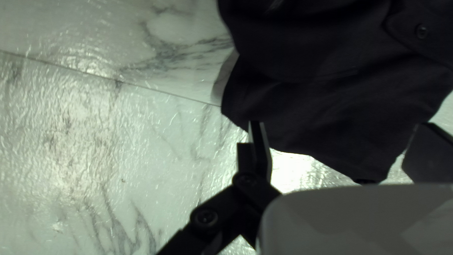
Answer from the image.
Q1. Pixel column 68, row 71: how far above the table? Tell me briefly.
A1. It's 0.0 cm up.

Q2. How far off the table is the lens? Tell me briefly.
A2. It's 24.4 cm up.

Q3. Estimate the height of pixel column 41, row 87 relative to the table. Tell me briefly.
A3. It's 0.0 cm up.

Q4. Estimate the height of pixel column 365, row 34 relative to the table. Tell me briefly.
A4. It's 2.3 cm up.

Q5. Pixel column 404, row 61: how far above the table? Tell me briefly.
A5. It's 2.2 cm up.

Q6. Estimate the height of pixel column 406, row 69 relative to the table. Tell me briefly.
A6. Its height is 2.3 cm.

